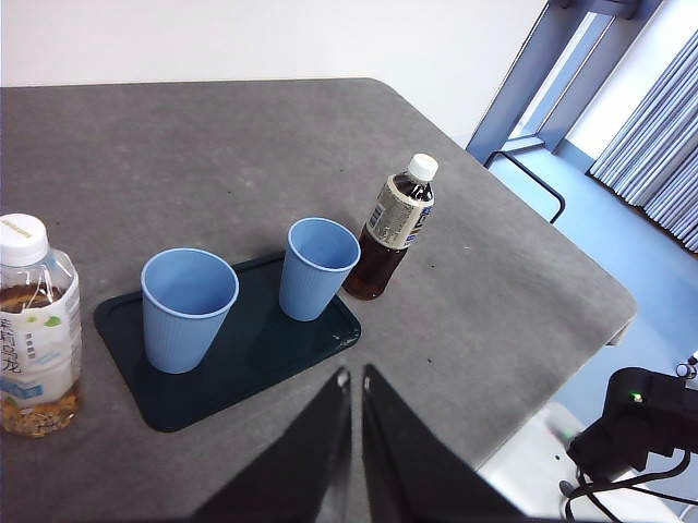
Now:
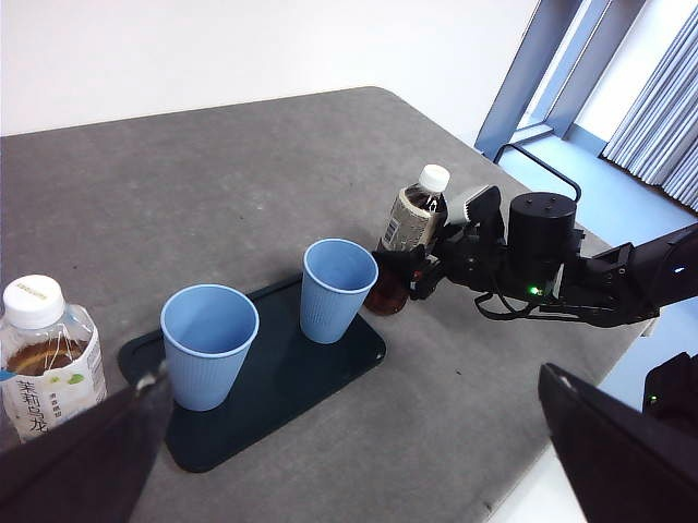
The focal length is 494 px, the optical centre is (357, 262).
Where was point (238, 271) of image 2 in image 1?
[221, 243]
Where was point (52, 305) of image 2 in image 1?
[36, 244]
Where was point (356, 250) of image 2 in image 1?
[340, 230]
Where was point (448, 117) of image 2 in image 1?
[443, 118]
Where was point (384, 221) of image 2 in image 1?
[370, 207]
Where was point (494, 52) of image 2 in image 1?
[493, 58]
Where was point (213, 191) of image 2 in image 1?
[203, 163]
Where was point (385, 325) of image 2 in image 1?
[362, 309]
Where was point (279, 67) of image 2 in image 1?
[280, 48]
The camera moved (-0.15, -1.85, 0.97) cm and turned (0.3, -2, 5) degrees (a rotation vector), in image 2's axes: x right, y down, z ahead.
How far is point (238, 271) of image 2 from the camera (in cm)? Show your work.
Same point in image 1: (221, 243)
Lens distortion: small
Without the rotation = (221, 243) rotated by (-0.3, 2, -5) degrees = (238, 257)
Parallax in y = 257 - 271 = -14 px
Pixels from centre = 257 - 262 = -5 px
Depth = (focal length * move down - pixels from centre * move ahead) / parallax = (494 * (-1.85) - (-5) * 0.97) / (-14) = (-913.9 - (-4.85)) / (-14) = -909.05 / (-14) = 64.9 cm
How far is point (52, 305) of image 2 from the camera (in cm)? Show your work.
Same point in image 1: (36, 244)
Lens distortion: small
Without the rotation = (36, 244) rotated by (-0.3, 2, -5) degrees = (60, 274)
Parallax in y = 274 - 305 = -31 px
Pixels from centre = 274 - 262 = 12 px
Depth = (focal length * move down - pixels from centre * move ahead) / parallax = (494 * (-1.85) - 12 * 0.97) / (-31) = (-913.9 - 11.64) / (-31) = -925.54 / (-31) = 29.9 cm
